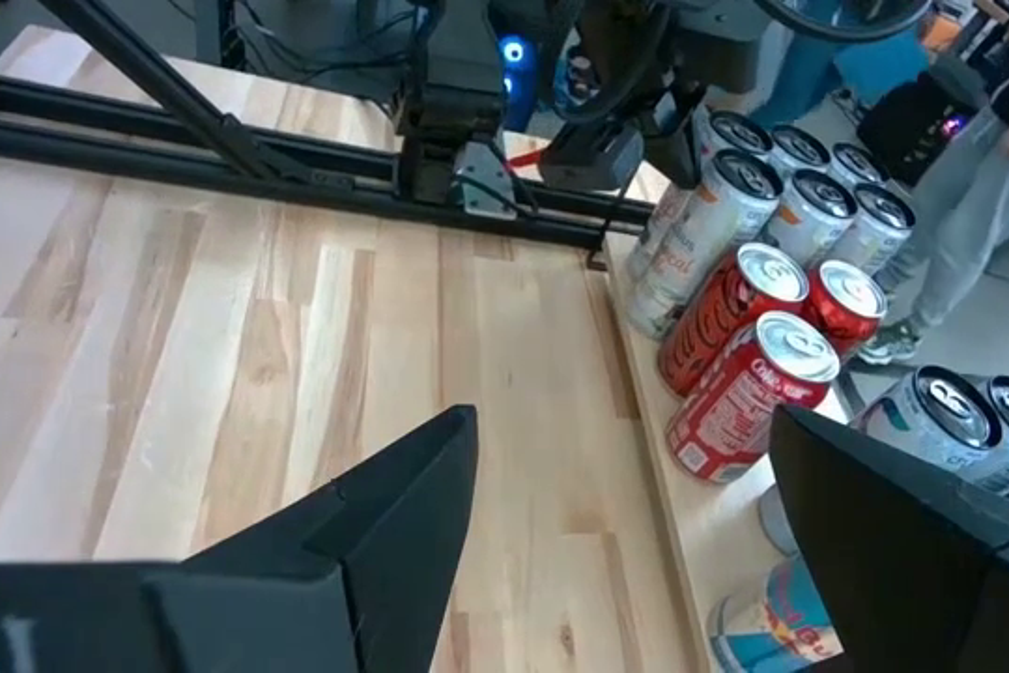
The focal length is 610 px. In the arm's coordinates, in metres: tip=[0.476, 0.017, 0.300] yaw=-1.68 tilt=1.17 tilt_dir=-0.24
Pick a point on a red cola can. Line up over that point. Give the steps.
Red cola can: pixel (757, 283)
Where the gripper would land: below the picture
Offset right in the picture ≈ 0.148 m
Offset up in the picture ≈ 0.240 m
Picture right, in the arm's axes = (cos(yaw), sin(yaw)) = (cos(-1.68), sin(-1.68)) = (-0.109, -0.994)
Picture up, in the arm's axes = (-sin(yaw), cos(yaw)) = (0.994, -0.109)
Move = offset right × picture right + offset up × picture up = 0.148 × (-0.109, -0.994) + 0.240 × (0.994, -0.109) = (0.222, -0.173) m
New position = tip + move = (0.476, 0.017) + (0.222, -0.173) = (0.698, -0.156) m
Length of the move = √(0.222² + (-0.173)²) = 0.281 m
Already lined up (within 0.02 m)? 0.281 ≥ 0.02, so no
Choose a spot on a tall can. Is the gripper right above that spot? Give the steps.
Tall can: pixel (931, 417)
Where the gripper would land: below the picture
Offset right in the picture ≈ 0.214 m
Offset up in the picture ≈ 0.130 m
Picture right, in the arm's axes = (cos(yaw), sin(yaw)) = (cos(-1.68), sin(-1.68)) = (-0.109, -0.994)
Picture up, in the arm's axes = (-sin(yaw), cos(yaw)) = (0.994, -0.109)
Move = offset right × picture right + offset up × picture up = 0.214 × (-0.109, -0.994) + 0.130 × (0.994, -0.109) = (0.106, -0.227) m
New position = tip + move = (0.476, 0.017) + (0.106, -0.227) = (0.582, -0.210) m
Length of the move = √(0.106² + (-0.227)²) = 0.251 m
Lined up (within 0.02 m)? 0.251 ≥ 0.02, so no
